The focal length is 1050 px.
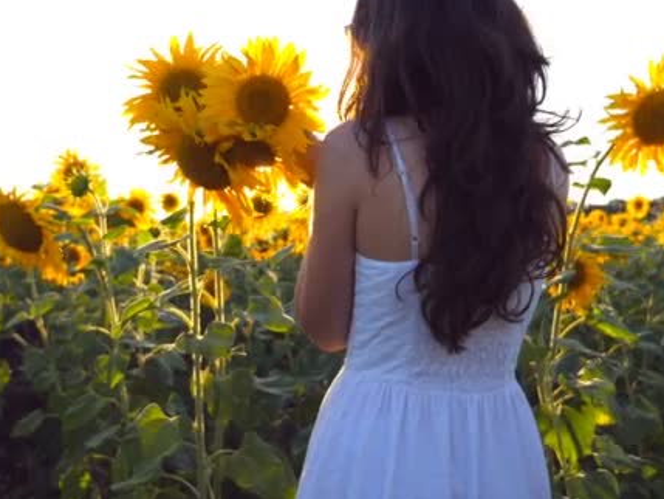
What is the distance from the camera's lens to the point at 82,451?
3.17 meters

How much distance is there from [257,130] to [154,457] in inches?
33.5

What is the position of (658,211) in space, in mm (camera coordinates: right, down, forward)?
(3881, -451, 12622)

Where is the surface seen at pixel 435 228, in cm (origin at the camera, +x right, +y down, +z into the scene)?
(18, -4, 185)

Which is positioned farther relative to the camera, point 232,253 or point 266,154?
point 232,253

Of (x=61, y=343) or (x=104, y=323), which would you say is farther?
(x=61, y=343)

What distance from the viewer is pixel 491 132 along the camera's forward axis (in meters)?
1.89

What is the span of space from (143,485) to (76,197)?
80 centimetres

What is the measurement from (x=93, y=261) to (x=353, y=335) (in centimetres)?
116

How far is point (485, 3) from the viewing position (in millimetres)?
1939

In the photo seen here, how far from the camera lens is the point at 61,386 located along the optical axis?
4181mm

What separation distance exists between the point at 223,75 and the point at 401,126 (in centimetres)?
41

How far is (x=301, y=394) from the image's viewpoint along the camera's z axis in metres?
3.90

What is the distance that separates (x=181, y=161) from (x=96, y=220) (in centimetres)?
140

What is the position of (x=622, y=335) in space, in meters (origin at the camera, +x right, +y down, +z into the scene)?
(0.80, 0.24, 2.93)

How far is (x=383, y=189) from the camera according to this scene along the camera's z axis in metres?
1.85

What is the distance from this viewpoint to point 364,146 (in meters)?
1.84

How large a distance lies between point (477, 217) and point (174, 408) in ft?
5.04

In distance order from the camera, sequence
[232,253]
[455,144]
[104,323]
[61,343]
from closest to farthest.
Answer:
1. [455,144]
2. [232,253]
3. [104,323]
4. [61,343]

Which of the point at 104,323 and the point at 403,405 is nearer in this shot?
the point at 403,405

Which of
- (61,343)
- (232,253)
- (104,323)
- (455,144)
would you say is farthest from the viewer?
(61,343)

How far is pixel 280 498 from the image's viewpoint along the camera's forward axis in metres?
2.51

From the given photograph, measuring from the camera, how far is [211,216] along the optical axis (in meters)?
2.52
